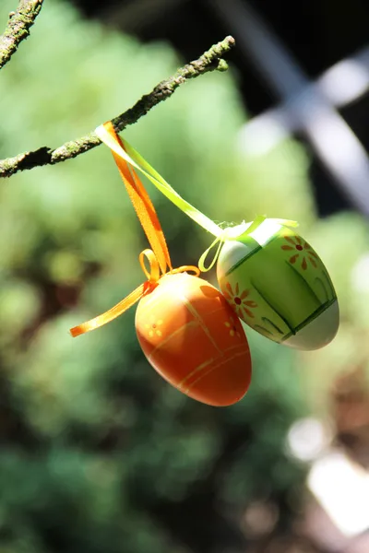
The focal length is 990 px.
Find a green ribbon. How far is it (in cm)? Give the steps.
Location: (182, 203)
Edge pixels: (95, 131), (237, 238)
Apparent size = √((237 - 95)² + (238 - 131)²) = 178 px
True size ≈ 7.2 cm
Depth = focal length × true size / apparent size = 990 × 7.2 / 178 = 40.0 cm
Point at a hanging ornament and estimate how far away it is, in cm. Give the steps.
Location: (179, 314)
Edge pixels: (104, 126), (223, 405)
Apparent size = √((223 - 104)² + (405 - 126)²) = 303 px
True size ≈ 12.7 cm
Depth = focal length × true size / apparent size = 990 × 12.7 / 303 = 41.5 cm
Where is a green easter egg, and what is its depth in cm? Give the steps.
Location: (279, 287)
Edge pixels: (236, 239), (328, 343)
Apparent size = √((328 - 236)² + (343 - 239)²) = 139 px
True size ≈ 5.9 cm
Depth = focal length × true size / apparent size = 990 × 5.9 / 139 = 42.0 cm
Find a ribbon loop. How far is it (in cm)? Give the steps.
Location: (152, 264)
Edge pixels: (145, 250), (156, 282)
Apparent size = √((156 - 145)² + (282 - 250)²) = 34 px
True size ≈ 1.5 cm
Depth = focal length × true size / apparent size = 990 × 1.5 / 34 = 43.7 cm
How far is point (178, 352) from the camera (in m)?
0.411
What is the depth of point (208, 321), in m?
0.411
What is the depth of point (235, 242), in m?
0.418
